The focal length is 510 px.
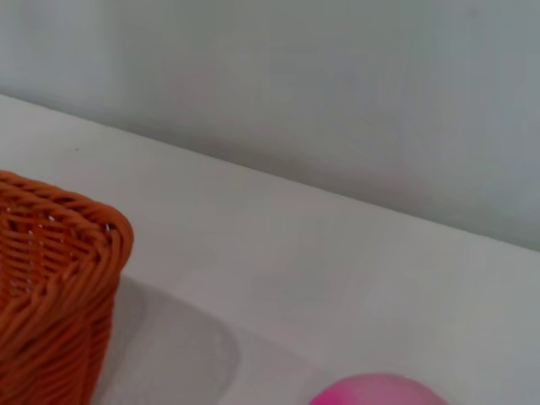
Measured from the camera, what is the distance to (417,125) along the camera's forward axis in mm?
387

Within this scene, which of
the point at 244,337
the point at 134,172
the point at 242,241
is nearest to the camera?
the point at 244,337

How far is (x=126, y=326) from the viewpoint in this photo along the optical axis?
0.35 meters

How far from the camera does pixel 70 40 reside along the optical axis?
502 millimetres

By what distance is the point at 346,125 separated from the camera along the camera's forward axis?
41.4cm

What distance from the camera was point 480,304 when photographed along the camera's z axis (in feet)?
1.19

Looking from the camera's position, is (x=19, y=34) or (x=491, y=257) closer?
(x=491, y=257)

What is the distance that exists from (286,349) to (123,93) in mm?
313

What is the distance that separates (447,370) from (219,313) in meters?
0.15

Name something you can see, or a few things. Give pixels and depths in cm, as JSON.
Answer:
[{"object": "pale wall", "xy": [337, 84], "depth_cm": 39.7}]

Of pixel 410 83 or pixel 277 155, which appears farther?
pixel 277 155

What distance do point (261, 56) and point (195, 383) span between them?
0.25 m

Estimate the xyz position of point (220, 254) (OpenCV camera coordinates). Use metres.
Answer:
(-0.043, 0.039, 0.394)

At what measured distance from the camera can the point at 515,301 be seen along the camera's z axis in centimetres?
36.6

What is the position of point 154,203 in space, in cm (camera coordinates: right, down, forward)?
(-10.4, 0.0, 44.0)

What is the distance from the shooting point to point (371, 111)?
39.7cm

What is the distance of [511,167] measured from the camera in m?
0.38

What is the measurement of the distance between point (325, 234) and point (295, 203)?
0.142 feet
